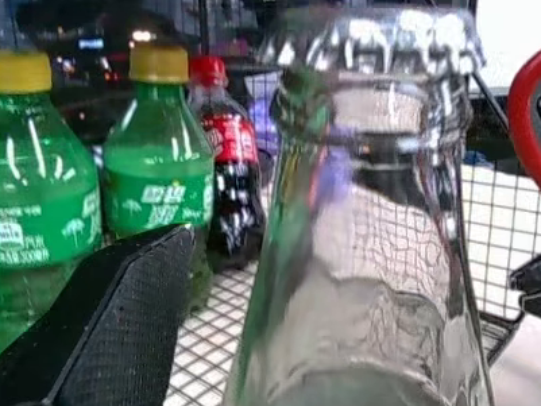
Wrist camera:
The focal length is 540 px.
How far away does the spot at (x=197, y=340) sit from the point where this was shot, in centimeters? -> About 31.9 cm from the camera.
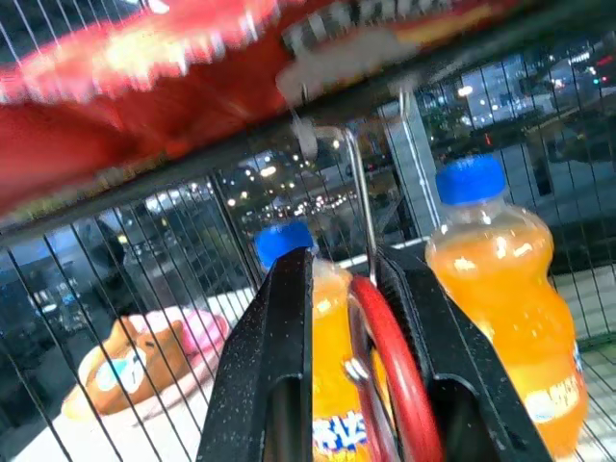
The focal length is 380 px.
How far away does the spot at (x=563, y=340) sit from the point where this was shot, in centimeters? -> About 16.3 cm from the camera.
